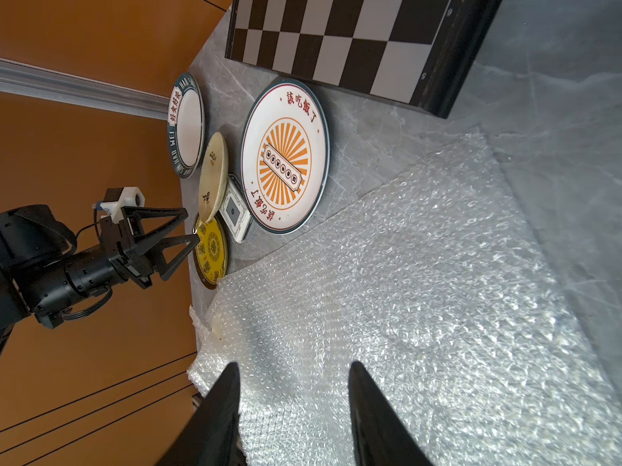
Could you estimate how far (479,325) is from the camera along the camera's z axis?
213 mm

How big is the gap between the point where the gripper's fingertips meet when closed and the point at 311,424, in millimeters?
328

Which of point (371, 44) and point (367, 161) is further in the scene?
point (367, 161)

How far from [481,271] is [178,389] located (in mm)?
748

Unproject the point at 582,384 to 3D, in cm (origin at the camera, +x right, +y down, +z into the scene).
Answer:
(17.0, 8.9, 17.7)

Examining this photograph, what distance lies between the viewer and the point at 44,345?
49.2 cm

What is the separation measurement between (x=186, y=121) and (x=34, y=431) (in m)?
0.653

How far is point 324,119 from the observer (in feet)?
0.917

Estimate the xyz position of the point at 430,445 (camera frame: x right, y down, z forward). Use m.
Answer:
(0.107, 0.180, 0.248)

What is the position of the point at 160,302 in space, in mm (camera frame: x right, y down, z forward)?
(-385, 166, 647)

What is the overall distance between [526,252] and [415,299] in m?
0.089

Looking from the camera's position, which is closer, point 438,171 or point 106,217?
point 438,171

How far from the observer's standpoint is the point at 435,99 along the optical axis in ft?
0.645

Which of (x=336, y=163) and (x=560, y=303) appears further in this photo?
(x=336, y=163)

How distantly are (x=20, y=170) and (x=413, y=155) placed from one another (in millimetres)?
728

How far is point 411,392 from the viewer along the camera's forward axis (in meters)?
0.256

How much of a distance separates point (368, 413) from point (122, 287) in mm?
698

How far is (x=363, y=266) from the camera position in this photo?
11.13 inches

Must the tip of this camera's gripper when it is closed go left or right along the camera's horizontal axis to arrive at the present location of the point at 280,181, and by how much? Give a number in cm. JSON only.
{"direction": "left", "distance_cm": 3.8}

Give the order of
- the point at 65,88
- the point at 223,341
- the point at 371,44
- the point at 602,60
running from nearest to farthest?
the point at 602,60
the point at 371,44
the point at 223,341
the point at 65,88

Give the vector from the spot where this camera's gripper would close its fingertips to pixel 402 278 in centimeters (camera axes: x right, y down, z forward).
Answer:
(9.1, -0.9, 15.8)

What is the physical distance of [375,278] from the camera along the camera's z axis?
274 mm

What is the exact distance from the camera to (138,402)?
60.0cm

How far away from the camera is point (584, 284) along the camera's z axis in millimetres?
172

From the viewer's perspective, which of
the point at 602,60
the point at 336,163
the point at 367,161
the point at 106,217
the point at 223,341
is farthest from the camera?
the point at 223,341

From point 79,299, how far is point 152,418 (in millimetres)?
461

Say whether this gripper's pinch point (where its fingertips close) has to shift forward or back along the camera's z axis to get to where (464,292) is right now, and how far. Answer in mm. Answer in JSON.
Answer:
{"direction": "forward", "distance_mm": 123}
